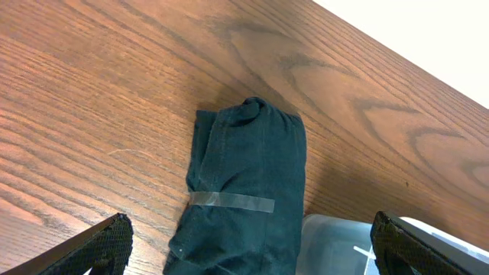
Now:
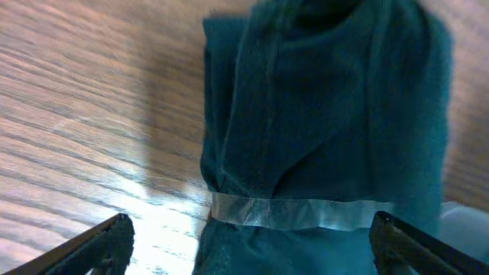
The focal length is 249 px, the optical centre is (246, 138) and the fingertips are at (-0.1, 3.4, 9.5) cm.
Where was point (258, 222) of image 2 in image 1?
[213, 203]
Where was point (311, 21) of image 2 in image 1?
[241, 121]
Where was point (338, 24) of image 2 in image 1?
[249, 123]
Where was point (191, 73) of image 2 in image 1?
[186, 134]
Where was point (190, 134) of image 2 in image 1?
[181, 163]
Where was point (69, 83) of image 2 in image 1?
[124, 132]
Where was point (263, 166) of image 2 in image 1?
[217, 179]
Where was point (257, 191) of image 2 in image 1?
[214, 188]
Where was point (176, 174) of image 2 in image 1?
[170, 184]
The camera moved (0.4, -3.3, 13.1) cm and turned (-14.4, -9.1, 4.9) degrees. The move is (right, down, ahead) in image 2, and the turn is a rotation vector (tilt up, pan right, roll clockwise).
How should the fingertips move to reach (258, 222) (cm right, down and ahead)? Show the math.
In image 1: (213, 203)
Lens distortion: small
With the camera's turn undone = (213, 203) rotated by (14.4, 9.1, -4.9) degrees = (256, 140)
Parallax in y = 140 - 222 = -82 px
Pixels from centre = 140 - 138 = 2 px
Depth = (focal length * move down - pixels from centre * move ahead) / parallax = (249 * (-3.3) - 2 * 13.1) / (-82) = (-821.7 - 26.2) / (-82) = -847.9 / (-82) = 10.3 cm
Right of the camera = (x - centre x) * depth / focal length = (258 - 246) * 10.3 / 249 = 0.5 cm
Down from the camera = (y - centre y) * depth / focal length = (222 - 138) * 10.3 / 249 = 3.5 cm
From the fingertips = (right, down, depth) - fingertips = (0.5, 3.5, 10.3) - (-0.1, 3.4, 9.5) = (0.6, 0.1, 0.8) cm
Between the fingers? maybe
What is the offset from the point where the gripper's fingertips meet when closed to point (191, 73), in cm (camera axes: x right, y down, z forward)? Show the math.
In image 1: (186, 134)
Lens distortion: small
With the camera's turn undone = (186, 134) rotated by (14.4, 9.1, -4.9) degrees = (223, 74)
Parallax in x = 223 - 191 = 32 px
Pixels from centre = 223 - 246 = -23 px
Depth = (focal length * move right - pixels from centre * move ahead) / parallax = (249 * 0.4 - (-23) * 13.1) / 32 = (99.6 - (-301.3)) / 32 = 400.9 / 32 = 12.5 cm
Right of the camera = (x - centre x) * depth / focal length = (191 - 246) * 12.5 / 249 = -2.8 cm
Down from the camera = (y - centre y) * depth / focal length = (73 - 138) * 12.5 / 249 = -3.3 cm
From the fingertips = (right, down, depth) - fingertips = (-2.8, -3.3, 12.5) - (-0.1, 3.4, 9.5) = (-2.7, -6.7, 3.0) cm
Between the fingers? no
